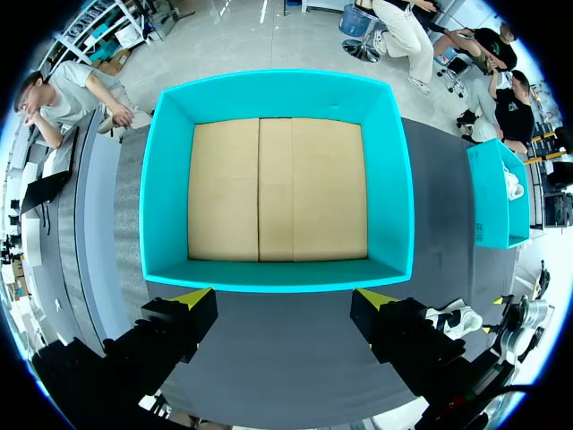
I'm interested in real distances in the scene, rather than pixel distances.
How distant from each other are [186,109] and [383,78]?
1616 mm

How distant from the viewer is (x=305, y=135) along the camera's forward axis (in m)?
0.344

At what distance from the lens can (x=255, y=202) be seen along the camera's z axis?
1.114 ft

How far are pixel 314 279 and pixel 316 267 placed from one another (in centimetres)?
6.2

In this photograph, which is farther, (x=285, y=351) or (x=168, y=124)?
(x=285, y=351)

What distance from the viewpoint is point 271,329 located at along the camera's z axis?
34.4cm

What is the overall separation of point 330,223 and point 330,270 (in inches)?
3.97

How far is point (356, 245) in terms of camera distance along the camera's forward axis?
343 mm

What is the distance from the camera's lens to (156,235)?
0.236 meters

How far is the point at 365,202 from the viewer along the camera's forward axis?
1.135 ft

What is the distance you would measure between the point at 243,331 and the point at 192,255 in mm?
191

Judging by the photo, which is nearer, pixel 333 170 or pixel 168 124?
pixel 168 124

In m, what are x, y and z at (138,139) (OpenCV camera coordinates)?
(-0.382, -0.209, 0.349)

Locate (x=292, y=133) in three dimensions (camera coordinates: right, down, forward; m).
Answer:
(0.014, -0.169, 0.344)

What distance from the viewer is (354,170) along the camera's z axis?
0.346 meters

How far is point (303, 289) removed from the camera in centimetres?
20.7

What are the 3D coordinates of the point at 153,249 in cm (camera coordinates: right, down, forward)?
(-19.4, 4.4, 22.8)

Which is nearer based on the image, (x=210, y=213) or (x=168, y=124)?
(x=168, y=124)

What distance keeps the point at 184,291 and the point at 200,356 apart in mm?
183

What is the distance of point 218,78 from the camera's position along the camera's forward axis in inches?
8.31

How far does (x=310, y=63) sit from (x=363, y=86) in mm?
1219
